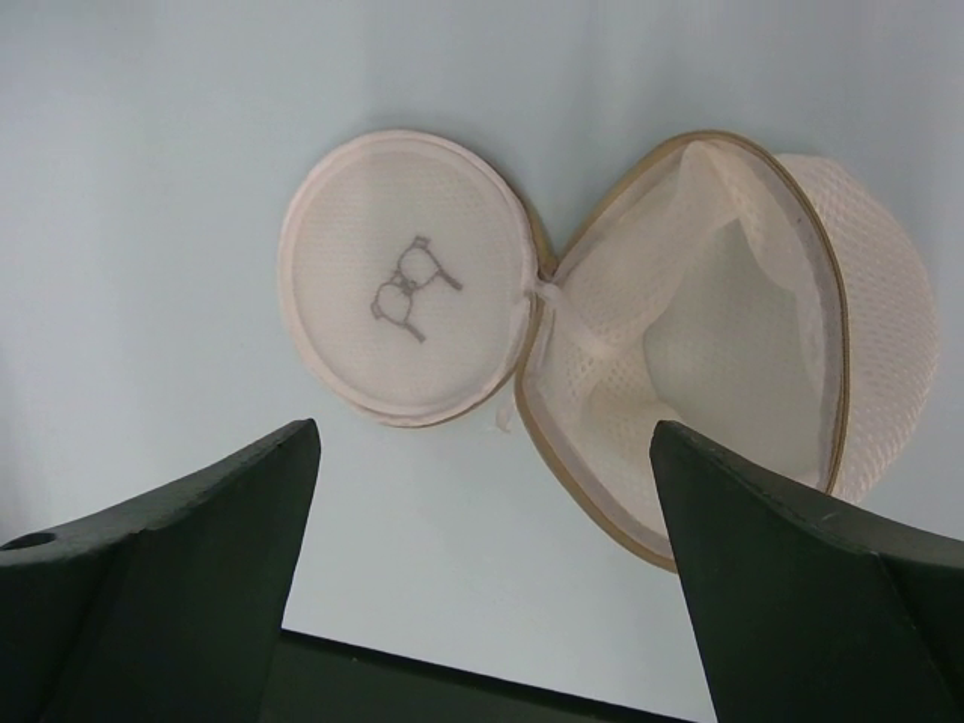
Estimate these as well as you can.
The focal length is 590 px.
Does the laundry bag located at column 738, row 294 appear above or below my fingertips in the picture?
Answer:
above
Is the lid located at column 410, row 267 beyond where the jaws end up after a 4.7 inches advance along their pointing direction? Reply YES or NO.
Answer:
YES
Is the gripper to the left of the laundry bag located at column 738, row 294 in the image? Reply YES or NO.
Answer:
YES
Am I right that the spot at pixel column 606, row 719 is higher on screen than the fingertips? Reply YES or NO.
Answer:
NO
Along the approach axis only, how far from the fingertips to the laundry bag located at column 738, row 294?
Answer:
about 5 inches
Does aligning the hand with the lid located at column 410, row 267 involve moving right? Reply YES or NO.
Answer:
NO
